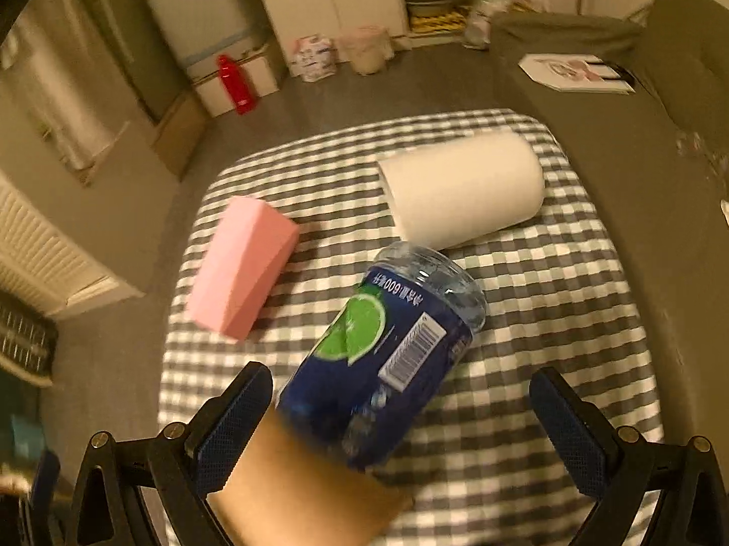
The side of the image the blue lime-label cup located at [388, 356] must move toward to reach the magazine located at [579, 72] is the right.
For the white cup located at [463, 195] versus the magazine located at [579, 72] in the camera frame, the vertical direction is down.
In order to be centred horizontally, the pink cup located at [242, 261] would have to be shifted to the right.
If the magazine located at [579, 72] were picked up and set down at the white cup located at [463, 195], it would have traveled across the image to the left.
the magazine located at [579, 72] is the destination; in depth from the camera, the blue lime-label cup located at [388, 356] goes farther
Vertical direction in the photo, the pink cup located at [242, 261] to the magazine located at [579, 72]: up.
